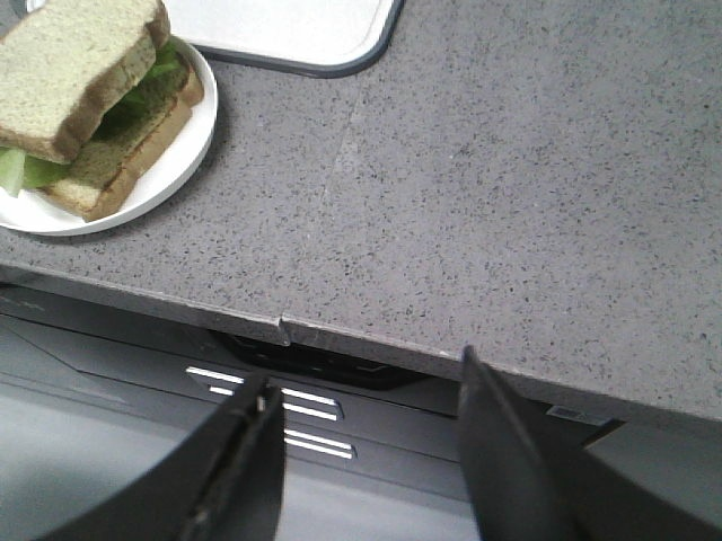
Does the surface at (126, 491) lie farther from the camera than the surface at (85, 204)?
No
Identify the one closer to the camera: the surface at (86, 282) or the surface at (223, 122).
The surface at (86, 282) is nearer the lens.
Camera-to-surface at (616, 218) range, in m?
Close to 0.34 m.
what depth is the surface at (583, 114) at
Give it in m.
Around 0.38 m.
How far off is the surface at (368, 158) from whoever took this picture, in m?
The camera is 0.38 m from the surface at (368, 158).
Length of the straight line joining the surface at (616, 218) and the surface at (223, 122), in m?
It comes to 0.27 m.
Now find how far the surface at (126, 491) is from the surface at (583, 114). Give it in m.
My estimate is 0.39 m.
